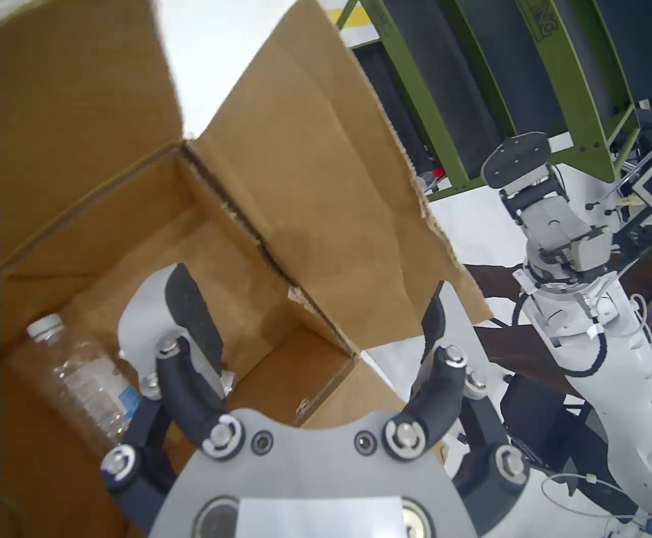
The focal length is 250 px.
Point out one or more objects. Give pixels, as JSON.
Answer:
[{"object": "clear plastic bottle", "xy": [77, 377]}, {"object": "green rack", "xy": [570, 76]}]

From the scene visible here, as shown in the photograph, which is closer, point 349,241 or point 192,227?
point 349,241

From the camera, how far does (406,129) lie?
106.2 centimetres

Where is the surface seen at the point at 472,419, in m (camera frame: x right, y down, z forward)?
(0.051, 0.048, 0.077)

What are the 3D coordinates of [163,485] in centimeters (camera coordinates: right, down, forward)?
(-4.3, 6.0, 6.3)

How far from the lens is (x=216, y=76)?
1.083ft

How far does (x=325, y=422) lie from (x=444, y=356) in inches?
6.39

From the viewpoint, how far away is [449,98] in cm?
76.5

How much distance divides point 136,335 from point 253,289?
240 mm

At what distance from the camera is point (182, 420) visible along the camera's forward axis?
0.066 metres

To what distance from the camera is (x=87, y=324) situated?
25.7 cm

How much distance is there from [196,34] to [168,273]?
0.411 m

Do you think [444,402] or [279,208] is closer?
[444,402]

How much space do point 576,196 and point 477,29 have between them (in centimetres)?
212.0

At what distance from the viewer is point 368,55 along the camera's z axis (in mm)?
997

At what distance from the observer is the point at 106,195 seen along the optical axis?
0.162 meters

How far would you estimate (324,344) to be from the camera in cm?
26.7

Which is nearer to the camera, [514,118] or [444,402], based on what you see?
[444,402]
